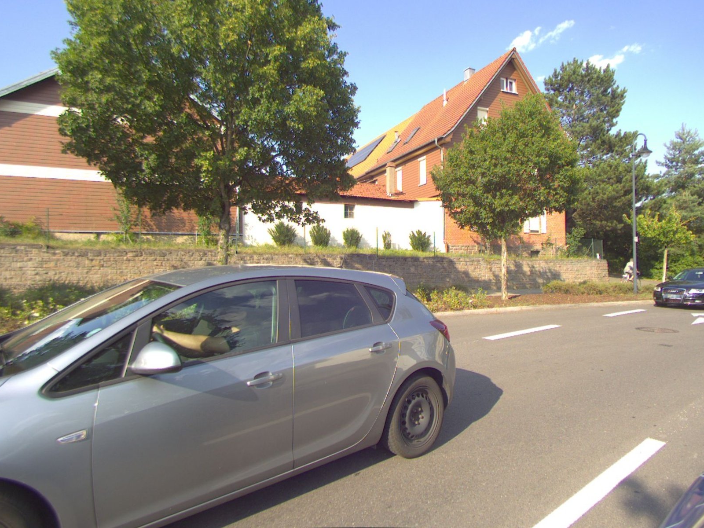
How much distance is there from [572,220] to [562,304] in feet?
67.8

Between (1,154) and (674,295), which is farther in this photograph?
(1,154)

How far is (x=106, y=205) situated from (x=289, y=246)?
831 centimetres

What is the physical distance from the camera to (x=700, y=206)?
3034cm

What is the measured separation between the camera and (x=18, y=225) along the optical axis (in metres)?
18.2

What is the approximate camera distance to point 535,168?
45.7ft

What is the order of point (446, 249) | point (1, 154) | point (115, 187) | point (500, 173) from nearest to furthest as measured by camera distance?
point (115, 187), point (500, 173), point (1, 154), point (446, 249)

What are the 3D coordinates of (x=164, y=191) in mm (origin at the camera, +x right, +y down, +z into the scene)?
(-4350, -1635, 10262)

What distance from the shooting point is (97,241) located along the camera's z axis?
1809cm

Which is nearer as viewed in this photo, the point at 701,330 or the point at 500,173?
the point at 701,330

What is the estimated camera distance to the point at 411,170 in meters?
29.2

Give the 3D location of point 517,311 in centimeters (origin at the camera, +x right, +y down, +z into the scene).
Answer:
(500, 138, 1302)

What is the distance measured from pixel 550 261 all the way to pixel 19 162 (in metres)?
26.3

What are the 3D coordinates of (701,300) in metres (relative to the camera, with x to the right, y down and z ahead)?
(11.80, 1.17, 14.44)

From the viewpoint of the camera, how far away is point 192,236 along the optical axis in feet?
68.5

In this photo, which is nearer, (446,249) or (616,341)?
(616,341)

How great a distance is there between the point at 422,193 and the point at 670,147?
20.8 m

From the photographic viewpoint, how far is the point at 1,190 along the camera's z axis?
18.1 m

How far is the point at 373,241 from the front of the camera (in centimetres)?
2443

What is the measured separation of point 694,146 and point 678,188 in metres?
3.25

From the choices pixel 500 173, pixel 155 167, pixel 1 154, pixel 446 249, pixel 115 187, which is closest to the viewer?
pixel 155 167

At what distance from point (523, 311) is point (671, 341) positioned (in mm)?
4857

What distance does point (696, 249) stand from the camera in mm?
31687
